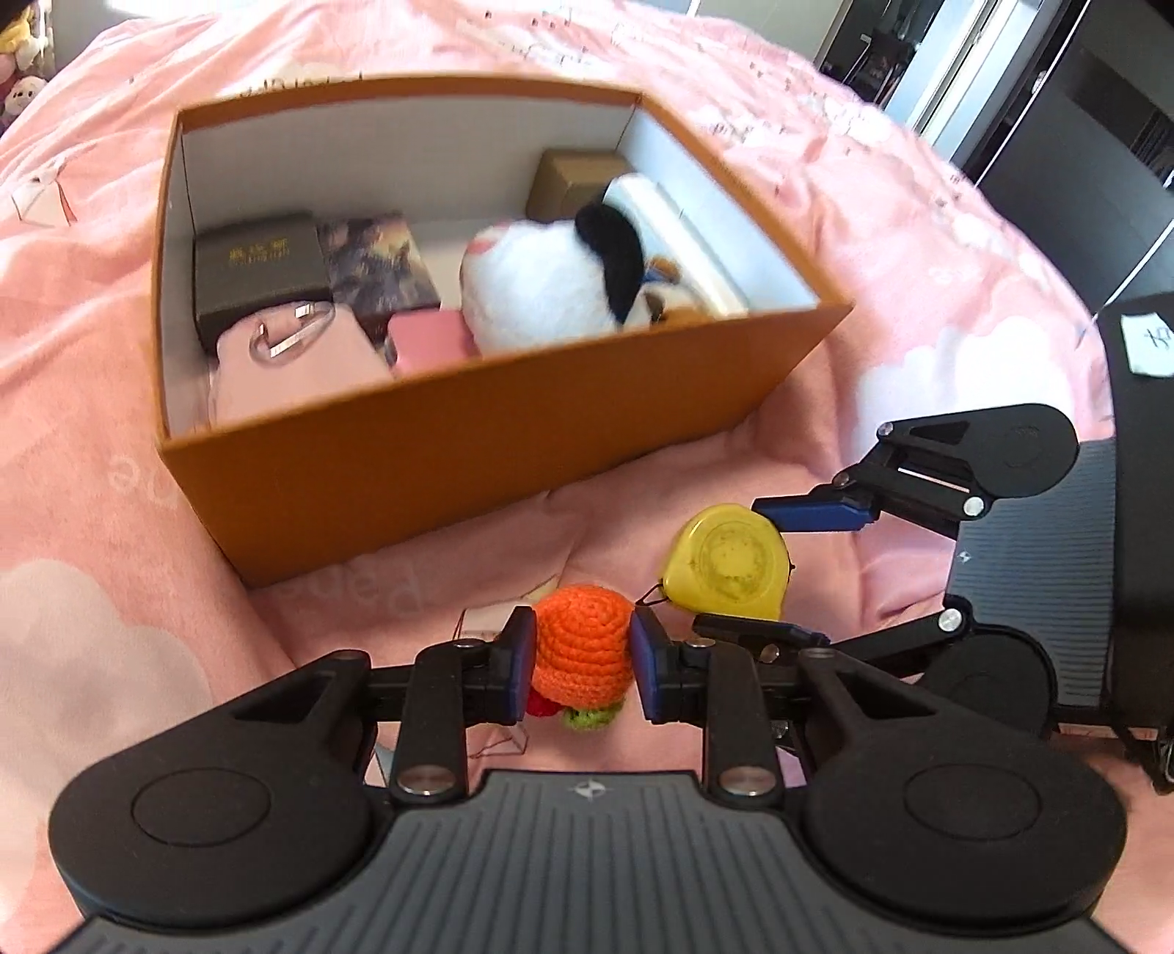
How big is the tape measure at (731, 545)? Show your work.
Real size ≈ 4.5 cm
Edge pixels: (716, 614), (741, 506)
Apparent size = sqrt((741 - 716)^2 + (614 - 506)^2) = 111 px
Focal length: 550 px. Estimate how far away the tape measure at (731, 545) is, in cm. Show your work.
Distance from the camera = focal length * real size / apparent size = 550 * 4.5 / 111 = 22.3 cm
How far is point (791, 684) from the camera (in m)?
0.088
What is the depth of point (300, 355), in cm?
20.8
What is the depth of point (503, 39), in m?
0.538
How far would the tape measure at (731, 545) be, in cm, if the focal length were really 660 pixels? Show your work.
Distance from the camera = focal length * real size / apparent size = 660 * 4.5 / 111 = 26.8 cm
